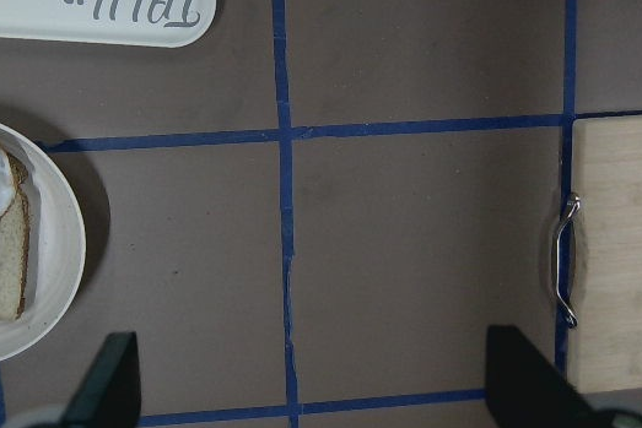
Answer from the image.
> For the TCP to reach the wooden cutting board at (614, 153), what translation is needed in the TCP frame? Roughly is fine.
27 cm to the right, then 1 cm up, then 31 cm forward
